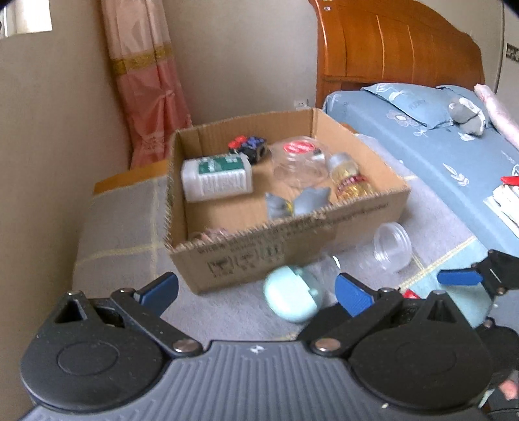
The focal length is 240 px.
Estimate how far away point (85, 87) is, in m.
0.452
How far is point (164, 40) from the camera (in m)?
0.630
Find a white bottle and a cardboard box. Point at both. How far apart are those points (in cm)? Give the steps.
White bottle: at (220, 176), depth ~ 27.7 cm
Cardboard box: at (258, 244), depth ~ 20.5 cm
Offset in the image plane ~ 8.4 cm
Depth offset = 27.7 - 20.5 = 7.2 cm
Distance = sqrt(offset in the image plane**2 + depth offset**2) = sqrt(8.4**2 + 7.2**2) = 11.1 cm
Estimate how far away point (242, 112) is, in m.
1.192
